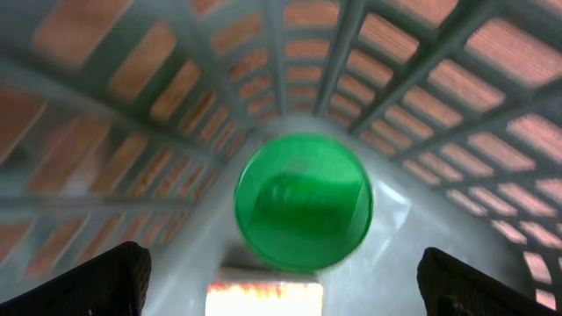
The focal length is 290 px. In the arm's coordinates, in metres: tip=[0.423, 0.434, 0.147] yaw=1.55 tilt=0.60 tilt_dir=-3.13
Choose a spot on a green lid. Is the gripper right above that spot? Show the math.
Green lid: pixel (303, 196)
Spot straight below the gripper: (281, 241)
Gap right in the picture ≈ 0.011 m
Gap up in the picture ≈ 0.022 m
Picture right, in the arm's axes = (cos(yaw), sin(yaw)) = (cos(1.55), sin(1.55)) = (0.021, 1.000)
Picture up, in the arm's axes = (-sin(yaw), cos(yaw)) = (-1.000, 0.021)
Move = gap right * picture right + gap up * picture up = 0.011 * (0.021, 1.000) + 0.022 * (-1.000, 0.021) = (-0.022, 0.011) m
New position = tip + move = (0.423, 0.434) + (-0.022, 0.011) = (0.401, 0.445) m
Length of the move = sqrt((-0.022)^2 + 0.011^2) = 0.025 m
Lined up (within 0.02 m)? 0.025 >= 0.02, so no
